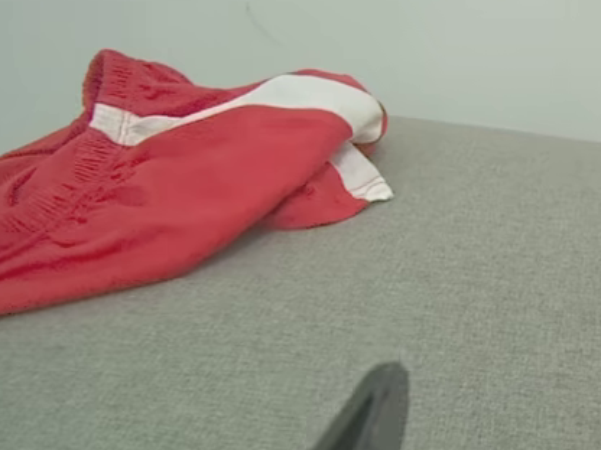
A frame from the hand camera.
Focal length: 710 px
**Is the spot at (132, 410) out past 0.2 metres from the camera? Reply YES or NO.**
YES.

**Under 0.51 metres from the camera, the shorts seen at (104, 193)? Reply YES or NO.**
YES.

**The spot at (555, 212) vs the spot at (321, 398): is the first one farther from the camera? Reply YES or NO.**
YES.

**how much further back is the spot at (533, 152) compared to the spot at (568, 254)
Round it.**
0.13 metres.

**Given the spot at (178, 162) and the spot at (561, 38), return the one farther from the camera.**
The spot at (561, 38).

